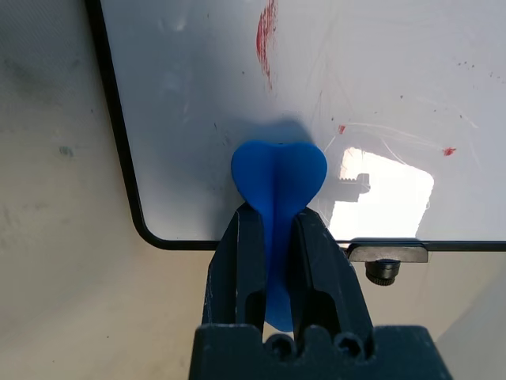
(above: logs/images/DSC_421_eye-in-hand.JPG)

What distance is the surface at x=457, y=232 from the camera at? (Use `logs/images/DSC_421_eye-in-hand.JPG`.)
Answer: roughly 14.5 cm
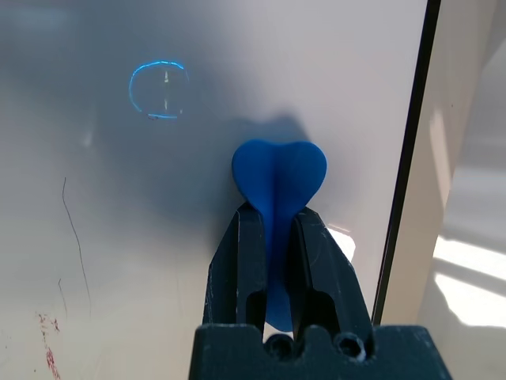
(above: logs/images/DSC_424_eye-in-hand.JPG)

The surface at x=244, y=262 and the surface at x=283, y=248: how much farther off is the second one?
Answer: roughly 2.7 cm
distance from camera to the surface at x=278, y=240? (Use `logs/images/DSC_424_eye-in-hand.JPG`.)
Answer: roughly 11.1 cm
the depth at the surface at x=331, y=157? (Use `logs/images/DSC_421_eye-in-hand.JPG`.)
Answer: roughly 12.5 cm
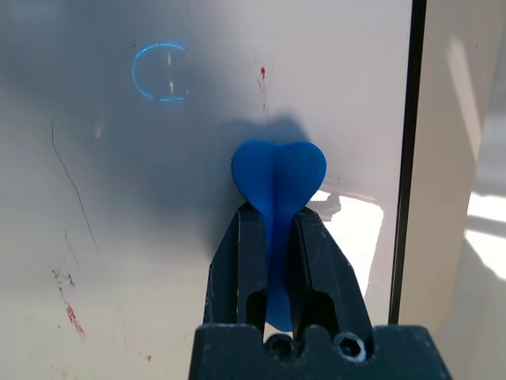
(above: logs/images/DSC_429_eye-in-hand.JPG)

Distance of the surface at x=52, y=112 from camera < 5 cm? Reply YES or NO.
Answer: NO
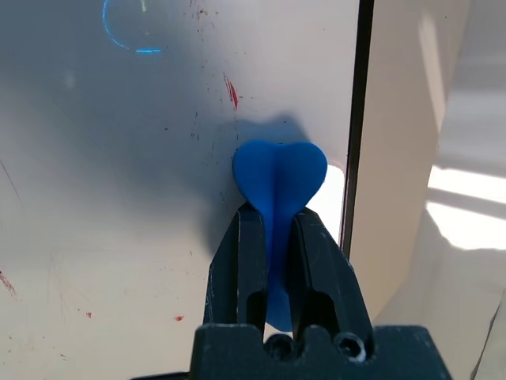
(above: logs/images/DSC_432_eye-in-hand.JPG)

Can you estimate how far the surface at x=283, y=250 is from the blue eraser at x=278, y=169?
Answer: roughly 2.8 cm
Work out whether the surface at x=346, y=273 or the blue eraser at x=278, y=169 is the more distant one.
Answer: the blue eraser at x=278, y=169
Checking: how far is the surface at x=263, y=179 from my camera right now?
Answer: roughly 11.0 cm
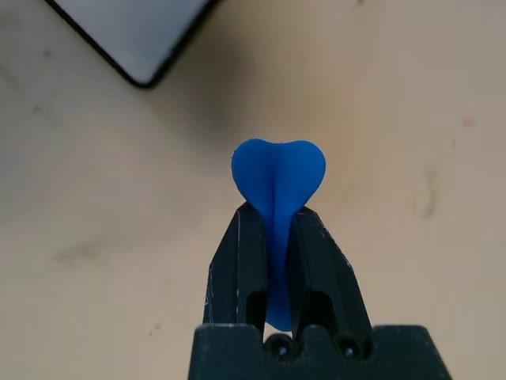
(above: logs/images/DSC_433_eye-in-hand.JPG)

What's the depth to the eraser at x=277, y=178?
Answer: roughly 10.9 cm
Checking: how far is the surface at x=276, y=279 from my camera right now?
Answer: roughly 11.2 cm
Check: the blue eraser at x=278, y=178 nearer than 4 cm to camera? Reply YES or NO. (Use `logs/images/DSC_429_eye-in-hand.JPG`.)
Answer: NO
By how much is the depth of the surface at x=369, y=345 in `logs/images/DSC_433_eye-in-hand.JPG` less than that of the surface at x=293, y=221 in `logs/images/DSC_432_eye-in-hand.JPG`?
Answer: 4.2 cm
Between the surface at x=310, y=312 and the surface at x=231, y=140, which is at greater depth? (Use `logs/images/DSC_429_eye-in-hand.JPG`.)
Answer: the surface at x=231, y=140
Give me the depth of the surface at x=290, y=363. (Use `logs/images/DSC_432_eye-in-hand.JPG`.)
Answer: roughly 5.7 cm
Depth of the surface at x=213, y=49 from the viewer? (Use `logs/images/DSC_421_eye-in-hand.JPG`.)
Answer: roughly 10.5 cm
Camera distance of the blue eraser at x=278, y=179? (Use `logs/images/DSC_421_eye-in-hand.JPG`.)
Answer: roughly 10.8 cm
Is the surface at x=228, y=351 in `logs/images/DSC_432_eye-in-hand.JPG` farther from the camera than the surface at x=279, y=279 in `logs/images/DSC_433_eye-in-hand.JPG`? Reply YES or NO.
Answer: NO
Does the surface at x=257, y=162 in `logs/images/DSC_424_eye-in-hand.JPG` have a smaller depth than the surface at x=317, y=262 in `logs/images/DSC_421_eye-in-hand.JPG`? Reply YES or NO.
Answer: NO
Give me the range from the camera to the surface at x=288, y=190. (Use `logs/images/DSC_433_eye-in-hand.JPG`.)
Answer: roughly 10.9 cm
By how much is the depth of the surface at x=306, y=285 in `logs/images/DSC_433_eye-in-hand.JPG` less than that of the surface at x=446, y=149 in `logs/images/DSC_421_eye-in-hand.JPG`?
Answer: 4.2 cm
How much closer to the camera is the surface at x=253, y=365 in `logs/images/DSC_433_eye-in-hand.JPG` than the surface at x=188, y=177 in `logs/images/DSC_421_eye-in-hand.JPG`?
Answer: 7.1 cm
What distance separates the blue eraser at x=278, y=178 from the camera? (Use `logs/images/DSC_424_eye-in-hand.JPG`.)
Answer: roughly 11.1 cm
